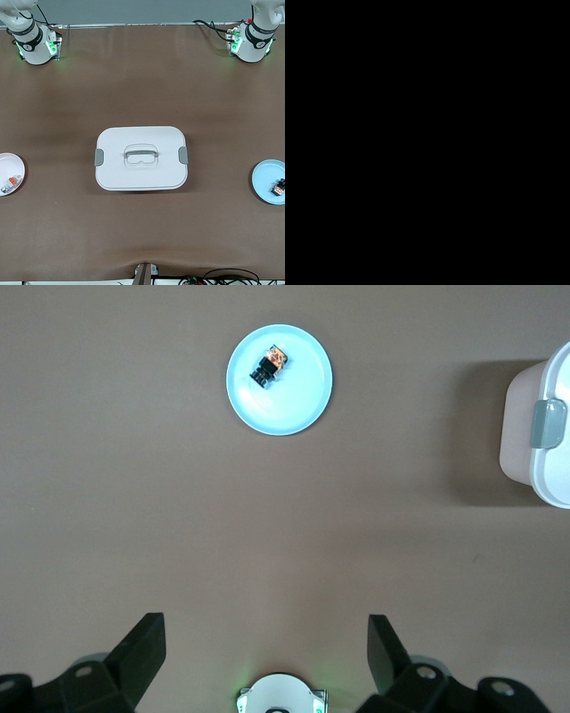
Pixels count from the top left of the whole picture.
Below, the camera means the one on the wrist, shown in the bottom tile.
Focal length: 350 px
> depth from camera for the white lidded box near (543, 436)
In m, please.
0.469 m
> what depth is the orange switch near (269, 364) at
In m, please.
0.587 m
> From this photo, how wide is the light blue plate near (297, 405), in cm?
18.6 cm
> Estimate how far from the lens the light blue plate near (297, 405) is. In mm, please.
622 mm
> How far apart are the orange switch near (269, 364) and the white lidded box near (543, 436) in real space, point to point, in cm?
42.6 cm
